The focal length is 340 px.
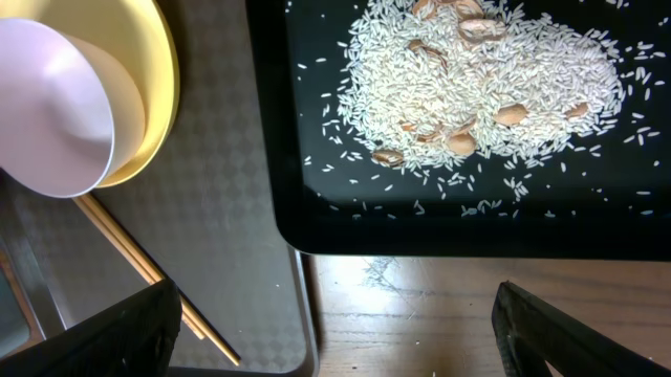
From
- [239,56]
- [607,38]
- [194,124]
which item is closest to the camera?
[607,38]

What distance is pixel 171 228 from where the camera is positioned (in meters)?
0.295

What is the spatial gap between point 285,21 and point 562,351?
22.7 cm

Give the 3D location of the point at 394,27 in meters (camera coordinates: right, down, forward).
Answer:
(0.039, -0.100, 0.213)

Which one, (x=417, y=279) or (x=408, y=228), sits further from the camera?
(x=417, y=279)

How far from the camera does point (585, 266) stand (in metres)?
0.238

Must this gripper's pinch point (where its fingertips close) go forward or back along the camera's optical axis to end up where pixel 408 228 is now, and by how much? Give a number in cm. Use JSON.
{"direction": "forward", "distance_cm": 14.9}

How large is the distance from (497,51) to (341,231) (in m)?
0.154

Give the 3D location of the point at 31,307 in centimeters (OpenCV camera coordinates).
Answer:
(-32.3, 13.0, 36.2)

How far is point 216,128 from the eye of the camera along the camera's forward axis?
259 millimetres

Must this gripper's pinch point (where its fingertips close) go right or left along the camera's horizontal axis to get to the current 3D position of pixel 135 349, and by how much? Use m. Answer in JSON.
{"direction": "left", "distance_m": 0.045}

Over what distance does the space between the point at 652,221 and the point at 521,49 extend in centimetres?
13.9

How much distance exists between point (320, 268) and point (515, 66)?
0.200 metres

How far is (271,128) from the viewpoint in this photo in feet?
0.715

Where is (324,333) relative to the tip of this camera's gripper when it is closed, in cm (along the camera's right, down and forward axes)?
(-0.7, 9.5, 20.6)

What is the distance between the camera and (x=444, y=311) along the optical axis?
27.0 centimetres

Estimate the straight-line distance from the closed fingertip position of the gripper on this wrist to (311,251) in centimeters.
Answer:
13.5

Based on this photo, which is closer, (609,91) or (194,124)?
(609,91)

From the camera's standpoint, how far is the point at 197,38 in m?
0.241

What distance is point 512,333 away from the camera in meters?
0.090

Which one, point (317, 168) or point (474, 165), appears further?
point (317, 168)

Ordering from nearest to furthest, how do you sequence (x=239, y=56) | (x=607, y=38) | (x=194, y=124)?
(x=607, y=38), (x=239, y=56), (x=194, y=124)

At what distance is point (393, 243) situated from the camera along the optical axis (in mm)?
231

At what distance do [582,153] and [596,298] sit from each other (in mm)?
111

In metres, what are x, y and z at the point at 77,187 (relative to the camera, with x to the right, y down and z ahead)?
(-0.190, 0.001, 0.251)

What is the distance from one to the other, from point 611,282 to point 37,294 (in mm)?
523

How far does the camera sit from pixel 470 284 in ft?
0.849
